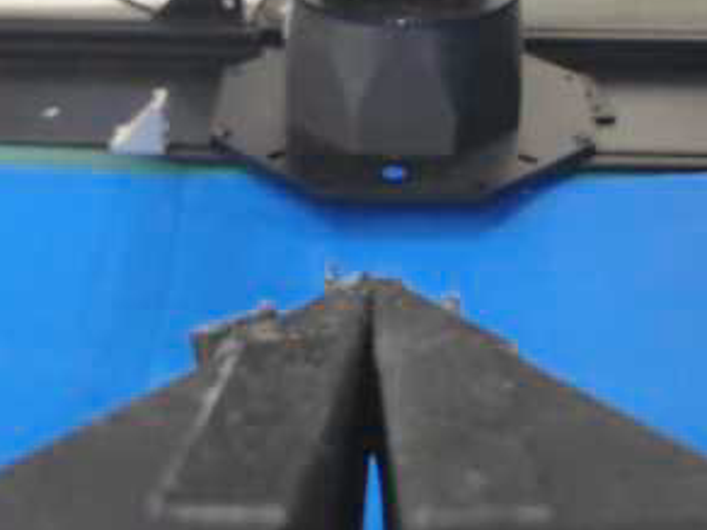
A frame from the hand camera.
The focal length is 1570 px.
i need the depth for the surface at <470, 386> Roughly 10.9 cm from the viewpoint.
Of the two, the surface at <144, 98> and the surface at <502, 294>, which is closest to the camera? The surface at <502, 294> is nearer the lens.
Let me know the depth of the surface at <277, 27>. It's about 94.7 cm away.
